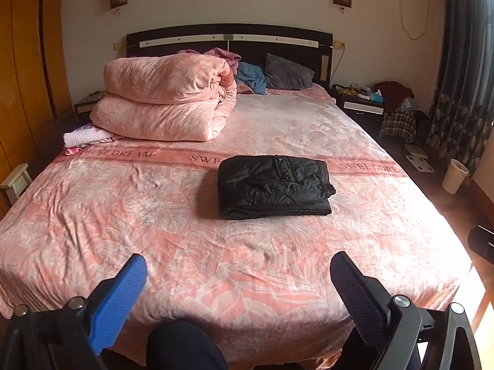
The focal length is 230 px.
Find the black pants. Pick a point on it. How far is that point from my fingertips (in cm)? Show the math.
Where the fingertips would meet: at (237, 247), depth ≈ 13.1 cm
Black pants: at (274, 186), depth ≈ 58.8 cm
Ahead = object depth - fingertip depth = 58.8 - 13.1 = 45.7 cm
Right of the fingertips ≈ 9.4 cm
Down from the fingertips ≈ -3.9 cm
Total distance = √(ahead² + right² + down²) = √(45.7² + 9.4² + (-3.9)²) = 46.8 cm
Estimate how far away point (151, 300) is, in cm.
39.3
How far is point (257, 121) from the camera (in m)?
1.151
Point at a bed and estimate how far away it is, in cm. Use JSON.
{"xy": [201, 270], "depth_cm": 47.4}
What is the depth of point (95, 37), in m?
1.589
